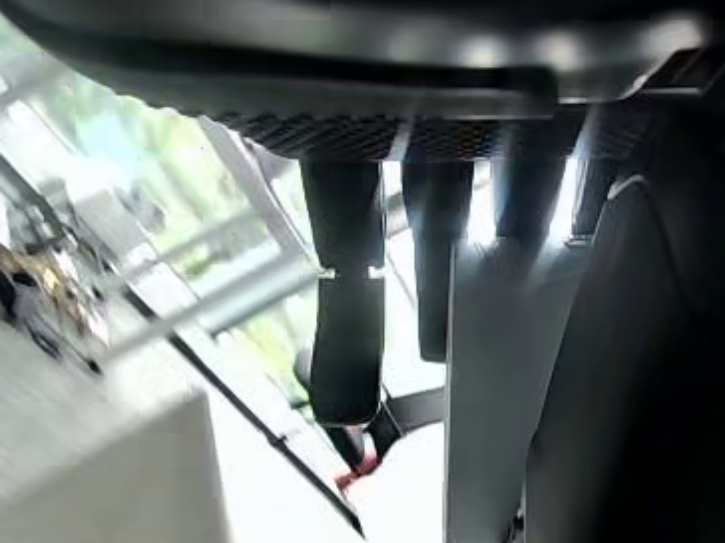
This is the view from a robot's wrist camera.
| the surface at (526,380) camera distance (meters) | 0.110 |
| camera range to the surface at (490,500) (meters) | 0.117 |
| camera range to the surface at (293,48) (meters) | 0.058 |
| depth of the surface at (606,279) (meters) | 0.064 |
